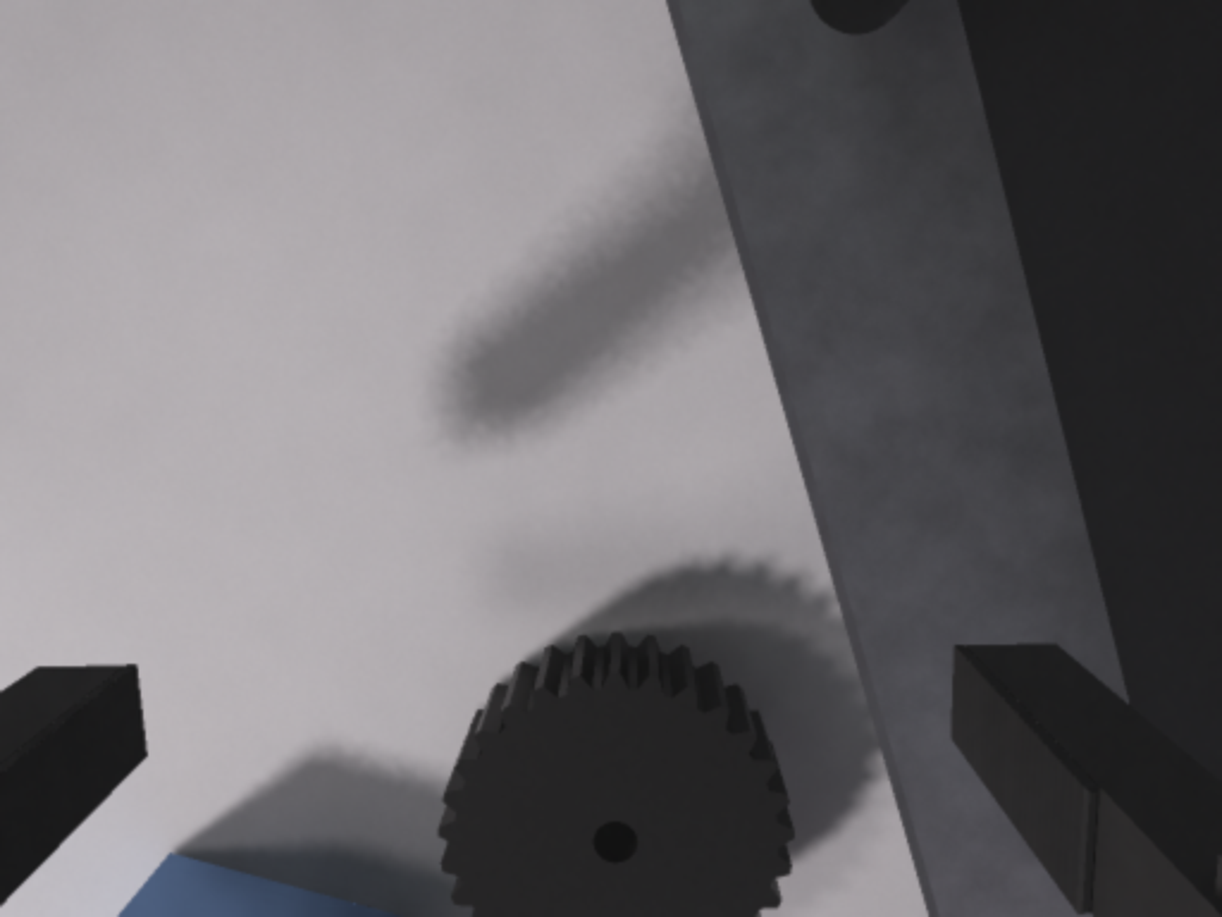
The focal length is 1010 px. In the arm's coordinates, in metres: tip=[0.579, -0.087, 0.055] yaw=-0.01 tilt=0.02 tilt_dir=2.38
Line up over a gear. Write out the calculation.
Gear: at (616, 770)
Spot straight below the gripper: (568, 594)
Offset right in the picture ≈ 0.007 m
Offset up in the picture ≈ -0.022 m
Picture right, in the arm's axes = (cos(yaw), sin(yaw)) = (cos(-0.01), sin(-0.01)) = (1.000, -0.010)
Picture up, in the arm's axes = (-sin(yaw), cos(yaw)) = (0.010, 1.000)
Move = offset right × picture right + offset up × picture up = 0.007 × (1.000, -0.010) + (-0.022) × (0.010, 1.000) = (0.007, -0.022) m
Target = tip + move = (0.579, -0.087) + (0.007, -0.022) = (0.586, -0.109) m
Distance to move = √(0.007² + (-0.022)²) = 0.023 m
Lined up to begin with (within 0.02 m)? 0.023 ≥ 0.02, so no
